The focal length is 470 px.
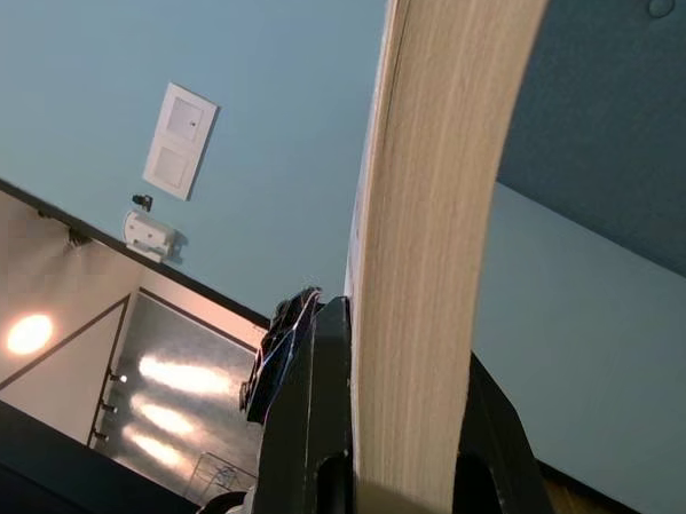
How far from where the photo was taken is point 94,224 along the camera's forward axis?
0.815 m

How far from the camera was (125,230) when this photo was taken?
794mm

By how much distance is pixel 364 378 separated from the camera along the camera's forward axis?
0.060 metres

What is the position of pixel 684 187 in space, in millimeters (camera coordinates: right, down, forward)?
(353, -72, 486)

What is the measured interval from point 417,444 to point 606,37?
0.522 meters

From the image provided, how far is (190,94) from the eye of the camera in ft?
2.242

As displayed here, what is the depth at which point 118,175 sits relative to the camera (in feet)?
2.512

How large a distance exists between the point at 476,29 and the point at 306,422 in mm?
56

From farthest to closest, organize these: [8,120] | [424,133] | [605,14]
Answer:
[8,120], [605,14], [424,133]

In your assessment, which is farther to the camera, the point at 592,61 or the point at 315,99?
the point at 315,99

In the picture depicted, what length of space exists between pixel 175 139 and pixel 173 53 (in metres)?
0.123

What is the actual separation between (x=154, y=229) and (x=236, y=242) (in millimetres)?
147

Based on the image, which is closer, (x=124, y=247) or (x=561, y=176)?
(x=561, y=176)

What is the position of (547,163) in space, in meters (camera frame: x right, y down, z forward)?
(0.223, -0.103, 0.511)

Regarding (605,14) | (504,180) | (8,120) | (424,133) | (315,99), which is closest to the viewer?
(424,133)

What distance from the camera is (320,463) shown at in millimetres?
66

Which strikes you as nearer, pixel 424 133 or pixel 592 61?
pixel 424 133

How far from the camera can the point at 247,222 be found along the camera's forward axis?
72.9 cm

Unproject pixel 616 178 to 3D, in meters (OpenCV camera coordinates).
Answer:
(0.291, -0.084, 0.499)

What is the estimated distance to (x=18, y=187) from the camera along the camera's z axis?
2.734 ft

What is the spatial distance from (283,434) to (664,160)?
54.9 cm

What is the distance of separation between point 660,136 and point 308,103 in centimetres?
41.1

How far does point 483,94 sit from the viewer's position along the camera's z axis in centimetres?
5.3
